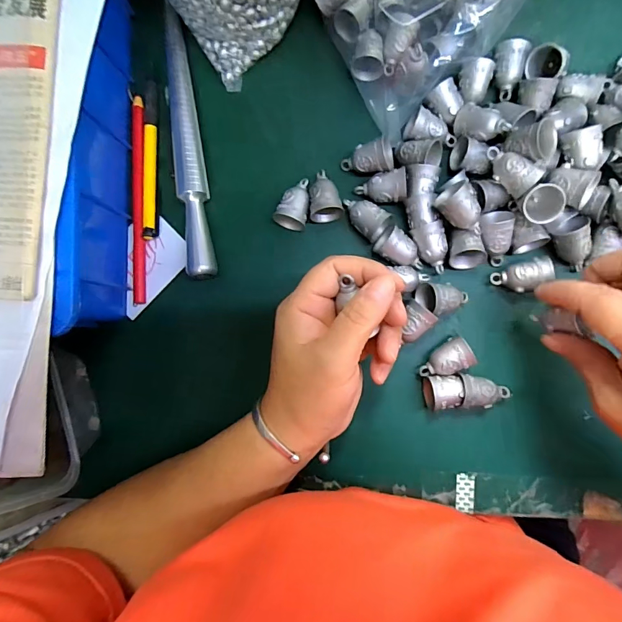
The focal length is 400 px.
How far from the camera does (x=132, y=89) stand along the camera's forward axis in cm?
31.3

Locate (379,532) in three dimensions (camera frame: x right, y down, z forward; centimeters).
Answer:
(3.6, 11.6, 20.9)

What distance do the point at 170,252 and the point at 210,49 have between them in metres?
0.160

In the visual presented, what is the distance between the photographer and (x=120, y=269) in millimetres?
302

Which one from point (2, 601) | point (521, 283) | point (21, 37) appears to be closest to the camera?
point (2, 601)

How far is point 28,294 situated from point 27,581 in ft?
0.453

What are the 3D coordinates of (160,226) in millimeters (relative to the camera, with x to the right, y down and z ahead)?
(-117, -66, 309)

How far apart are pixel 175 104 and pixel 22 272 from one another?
16.8 centimetres

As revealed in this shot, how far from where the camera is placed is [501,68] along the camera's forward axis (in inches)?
11.30

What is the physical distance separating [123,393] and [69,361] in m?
0.045

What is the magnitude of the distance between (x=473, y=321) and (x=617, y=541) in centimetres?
47.2

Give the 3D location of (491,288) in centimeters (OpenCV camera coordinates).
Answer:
(13.4, -1.6, 29.4)

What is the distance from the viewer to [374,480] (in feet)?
0.958

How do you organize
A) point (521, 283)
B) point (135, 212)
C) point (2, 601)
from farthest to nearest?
point (135, 212) → point (521, 283) → point (2, 601)

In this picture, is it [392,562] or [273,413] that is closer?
[392,562]

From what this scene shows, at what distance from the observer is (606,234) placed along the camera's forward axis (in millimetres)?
275

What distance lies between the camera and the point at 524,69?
0.288 metres

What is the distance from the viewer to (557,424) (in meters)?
0.288

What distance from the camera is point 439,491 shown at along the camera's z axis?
289 mm

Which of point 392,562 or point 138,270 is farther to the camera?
point 138,270

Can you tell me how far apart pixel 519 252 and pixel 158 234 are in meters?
0.273

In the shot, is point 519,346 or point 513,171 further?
point 519,346

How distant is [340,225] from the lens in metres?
0.304
